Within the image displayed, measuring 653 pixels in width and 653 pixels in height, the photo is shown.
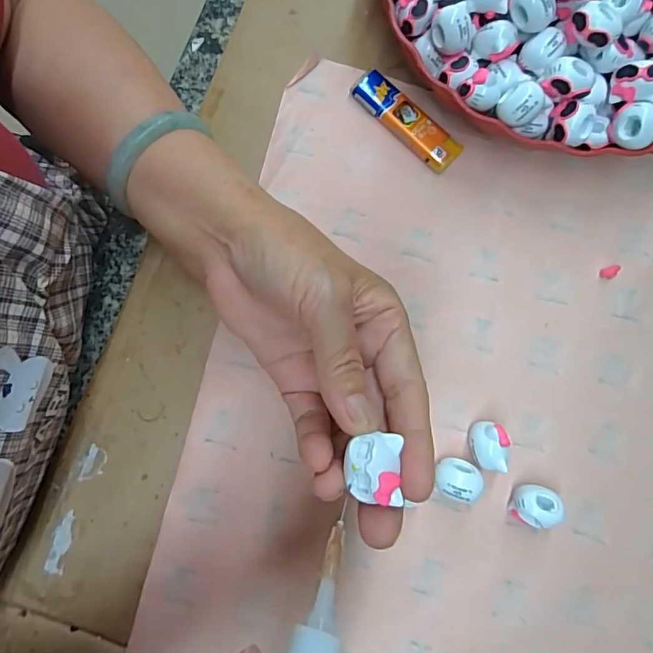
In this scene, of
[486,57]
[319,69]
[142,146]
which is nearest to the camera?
[142,146]

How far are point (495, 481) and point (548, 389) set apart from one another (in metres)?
0.06

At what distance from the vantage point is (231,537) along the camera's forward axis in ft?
0.97

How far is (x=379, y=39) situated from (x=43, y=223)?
0.802ft

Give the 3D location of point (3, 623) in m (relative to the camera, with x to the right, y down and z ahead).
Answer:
(-0.177, 0.157, 0.286)

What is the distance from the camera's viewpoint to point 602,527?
319 millimetres

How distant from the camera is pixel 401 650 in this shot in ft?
0.99

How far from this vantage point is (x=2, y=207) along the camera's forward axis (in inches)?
6.91

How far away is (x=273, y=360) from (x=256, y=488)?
0.310ft

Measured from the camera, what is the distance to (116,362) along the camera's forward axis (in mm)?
290

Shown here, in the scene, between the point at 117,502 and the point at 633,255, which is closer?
the point at 117,502

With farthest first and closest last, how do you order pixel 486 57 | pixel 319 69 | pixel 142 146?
1. pixel 319 69
2. pixel 486 57
3. pixel 142 146

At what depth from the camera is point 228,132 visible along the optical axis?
29.3 centimetres

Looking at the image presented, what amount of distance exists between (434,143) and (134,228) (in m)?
0.20

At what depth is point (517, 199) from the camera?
315 mm

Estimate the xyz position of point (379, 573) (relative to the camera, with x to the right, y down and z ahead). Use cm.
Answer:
(2.8, 13.1, 30.3)

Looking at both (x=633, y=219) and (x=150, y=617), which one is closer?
(x=150, y=617)

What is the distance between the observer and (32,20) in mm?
234

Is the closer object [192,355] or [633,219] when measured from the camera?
[192,355]

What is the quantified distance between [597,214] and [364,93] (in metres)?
0.17

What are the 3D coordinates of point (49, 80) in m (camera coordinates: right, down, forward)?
(-0.148, -0.131, 0.231)

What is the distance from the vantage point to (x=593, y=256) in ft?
1.05

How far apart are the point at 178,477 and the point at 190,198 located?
6.33 inches
